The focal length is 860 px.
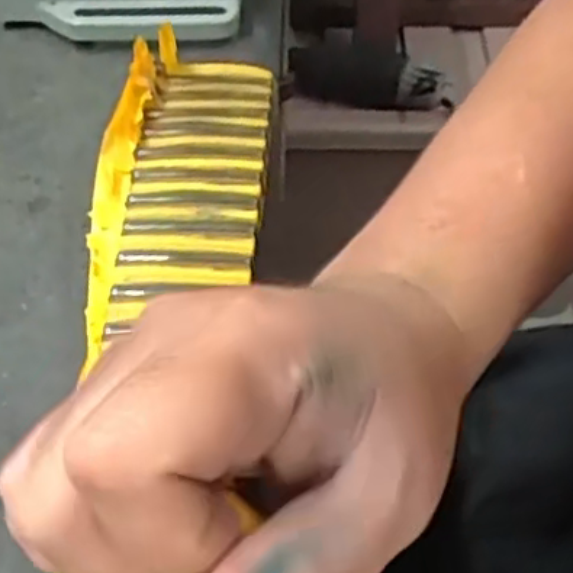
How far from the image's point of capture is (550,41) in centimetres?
34.6

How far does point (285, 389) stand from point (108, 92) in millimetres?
303

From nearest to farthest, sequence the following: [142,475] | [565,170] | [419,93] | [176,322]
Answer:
[142,475] → [176,322] → [565,170] → [419,93]

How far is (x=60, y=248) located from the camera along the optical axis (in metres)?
0.371

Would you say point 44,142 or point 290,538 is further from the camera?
point 44,142

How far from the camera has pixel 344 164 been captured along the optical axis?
1.029m

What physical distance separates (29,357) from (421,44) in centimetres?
92.5

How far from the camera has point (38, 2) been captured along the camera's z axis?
0.474 meters

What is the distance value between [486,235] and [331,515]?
12.6cm

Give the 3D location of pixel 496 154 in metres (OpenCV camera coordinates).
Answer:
(0.068, -0.042, 0.307)

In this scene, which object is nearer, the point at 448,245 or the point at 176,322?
the point at 176,322

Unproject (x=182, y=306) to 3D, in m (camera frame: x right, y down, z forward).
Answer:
(-0.024, 0.005, 0.196)

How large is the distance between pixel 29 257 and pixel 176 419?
230 millimetres

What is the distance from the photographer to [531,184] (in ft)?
0.968

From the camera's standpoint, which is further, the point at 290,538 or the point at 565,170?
the point at 565,170

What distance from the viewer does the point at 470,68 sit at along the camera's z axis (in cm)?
117.8

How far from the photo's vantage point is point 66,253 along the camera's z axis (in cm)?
37.0

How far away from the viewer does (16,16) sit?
482mm

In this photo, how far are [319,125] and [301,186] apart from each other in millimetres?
73

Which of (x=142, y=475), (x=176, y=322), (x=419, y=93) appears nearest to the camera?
(x=142, y=475)

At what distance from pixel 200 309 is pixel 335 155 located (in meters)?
0.855

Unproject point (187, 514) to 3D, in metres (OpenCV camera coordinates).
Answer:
(-0.019, 0.044, 0.161)

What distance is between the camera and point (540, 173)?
298 millimetres
